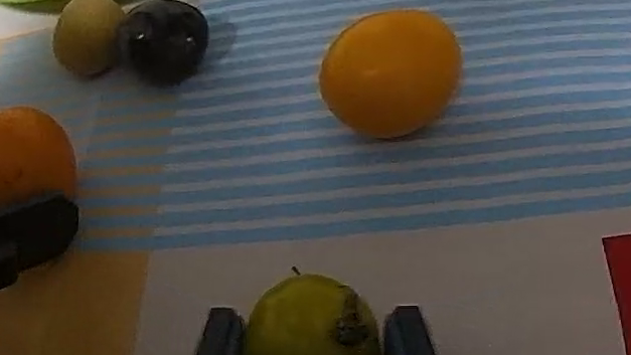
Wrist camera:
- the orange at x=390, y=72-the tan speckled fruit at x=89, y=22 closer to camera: the orange
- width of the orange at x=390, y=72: 0.034 m
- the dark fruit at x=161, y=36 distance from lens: 0.176 m
